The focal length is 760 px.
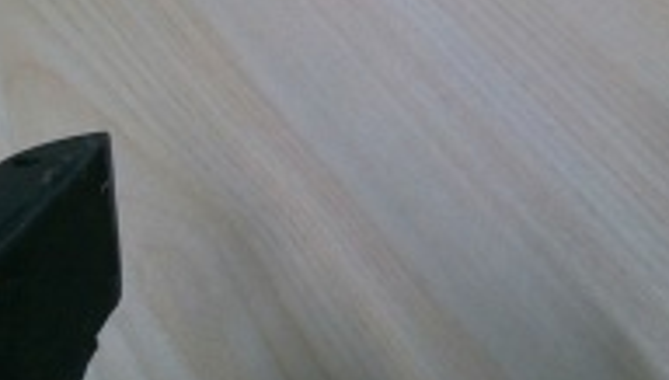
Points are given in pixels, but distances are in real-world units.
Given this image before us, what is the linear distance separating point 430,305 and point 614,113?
0.051 metres

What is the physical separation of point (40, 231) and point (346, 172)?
2.83 inches

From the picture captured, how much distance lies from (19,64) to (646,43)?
0.127 meters

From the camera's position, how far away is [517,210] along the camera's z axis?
13.5 centimetres

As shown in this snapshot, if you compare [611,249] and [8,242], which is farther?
[611,249]

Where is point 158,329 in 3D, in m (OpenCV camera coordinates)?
(-0.029, 0.023, 0.132)

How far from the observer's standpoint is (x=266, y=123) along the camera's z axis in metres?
0.146

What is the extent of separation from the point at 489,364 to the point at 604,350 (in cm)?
1.9

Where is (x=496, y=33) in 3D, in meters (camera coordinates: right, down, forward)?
(0.033, -0.032, 0.150)

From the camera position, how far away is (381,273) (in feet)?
0.435

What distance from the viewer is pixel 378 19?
0.153 meters

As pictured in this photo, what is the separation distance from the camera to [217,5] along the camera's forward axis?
0.516 ft

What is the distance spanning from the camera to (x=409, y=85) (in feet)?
0.480

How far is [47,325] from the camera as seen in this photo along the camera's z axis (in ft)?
0.256

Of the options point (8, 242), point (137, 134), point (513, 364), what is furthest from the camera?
point (137, 134)

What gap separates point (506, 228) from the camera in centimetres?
13.4

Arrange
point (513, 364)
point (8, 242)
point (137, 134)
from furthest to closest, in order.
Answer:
point (137, 134), point (513, 364), point (8, 242)

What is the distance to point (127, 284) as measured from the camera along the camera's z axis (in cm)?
13.6

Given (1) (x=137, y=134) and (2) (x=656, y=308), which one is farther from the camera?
(1) (x=137, y=134)

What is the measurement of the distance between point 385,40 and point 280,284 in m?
0.053

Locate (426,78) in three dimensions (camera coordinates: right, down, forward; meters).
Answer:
(0.018, -0.022, 0.147)

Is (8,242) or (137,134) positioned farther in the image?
(137,134)
